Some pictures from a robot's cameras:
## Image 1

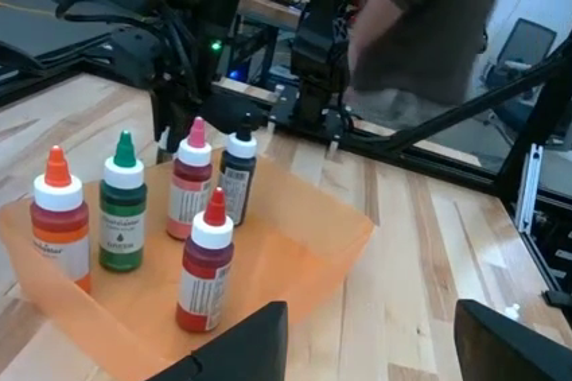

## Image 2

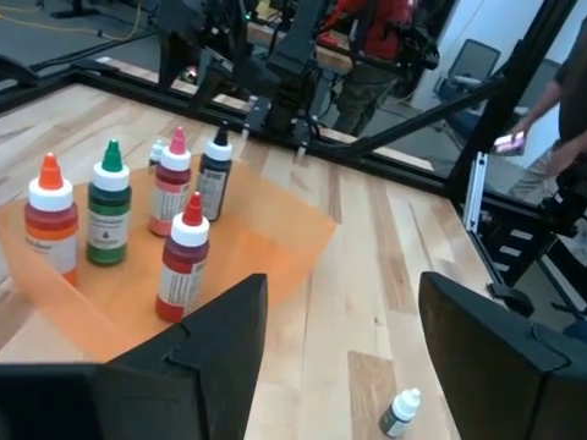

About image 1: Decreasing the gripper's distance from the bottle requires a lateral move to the left.
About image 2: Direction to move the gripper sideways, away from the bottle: right.
